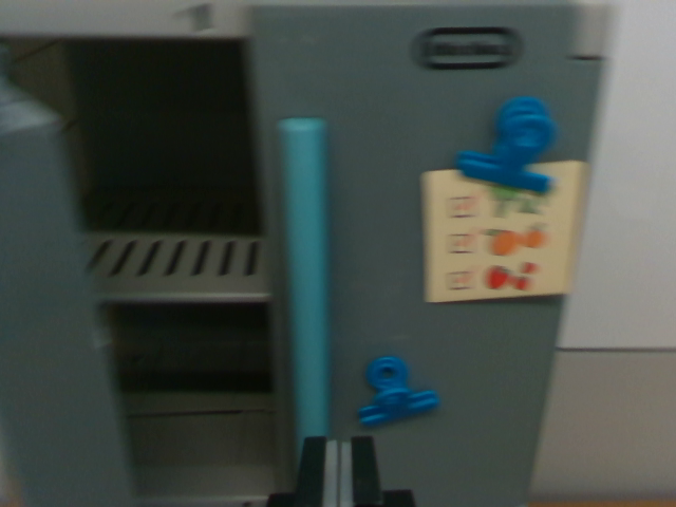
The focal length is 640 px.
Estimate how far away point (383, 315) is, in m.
0.374
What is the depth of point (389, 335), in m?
0.381
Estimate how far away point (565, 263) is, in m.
0.362
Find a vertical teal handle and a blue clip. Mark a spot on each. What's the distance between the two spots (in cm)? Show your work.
Vertical teal handle: at (304, 264), depth ≈ 33.3 cm
Blue clip: at (512, 148), depth ≈ 31.9 cm
Gap in the image plane ≈ 11.8 cm
Depth gap = 33.3 - 31.9 = 1.4 cm
Distance = √(gap in the image plane² + depth gap²) = √(11.8² + 1.4²) = 11.9 cm
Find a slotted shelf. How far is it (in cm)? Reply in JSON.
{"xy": [174, 259], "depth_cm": 42.2}
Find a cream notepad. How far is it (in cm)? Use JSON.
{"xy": [502, 232], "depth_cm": 35.0}
